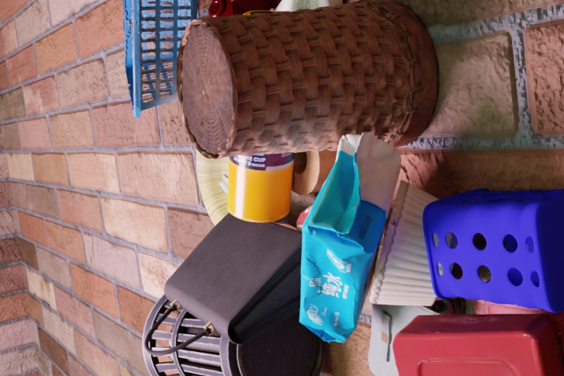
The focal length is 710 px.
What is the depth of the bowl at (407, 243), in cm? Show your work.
Edge pixels: (406, 181), (402, 305)
True span ~ 11.3 cm
Apparent span = sqrt((406 - 402)**2 + (305 - 181)**2) = 124 px
Depth = focal length * true span / apparent span = 710 * 11.3 / 124 = 64.7 cm
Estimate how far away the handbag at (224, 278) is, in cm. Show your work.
Edge pixels: (164, 286), (300, 286)
True span ~ 15.6 cm
Apparent span = 300 - 164 = 136 px
Depth = focal length * true span / apparent span = 710 * 15.6 / 136 = 81.4 cm
